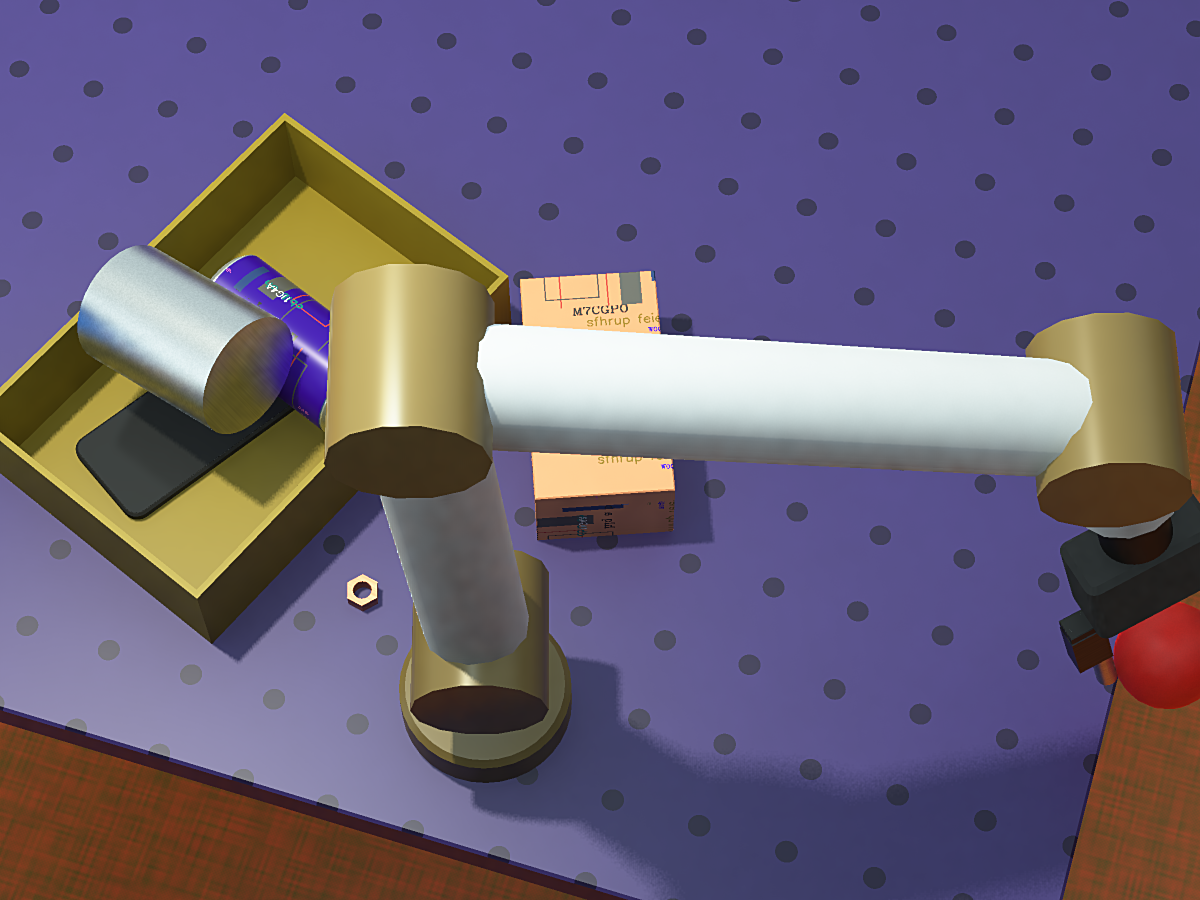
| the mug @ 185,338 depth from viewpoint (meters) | 1.8 |
